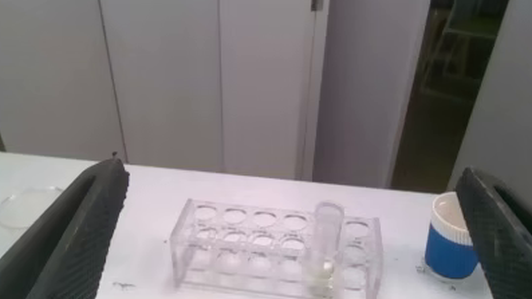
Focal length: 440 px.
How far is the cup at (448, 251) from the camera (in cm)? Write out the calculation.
Physical size ≈ 9.6 cm
Endpoints: (432, 204), (457, 278)
Size in pixels = √((457 - 432)² + (278 - 204)²) = 78 px
Distance from the camera = focal length × physical size / size in pixels = 440 × 9.6 / 78 = 54.2 cm
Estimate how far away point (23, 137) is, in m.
1.502
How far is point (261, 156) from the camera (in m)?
1.418
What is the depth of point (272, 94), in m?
1.261
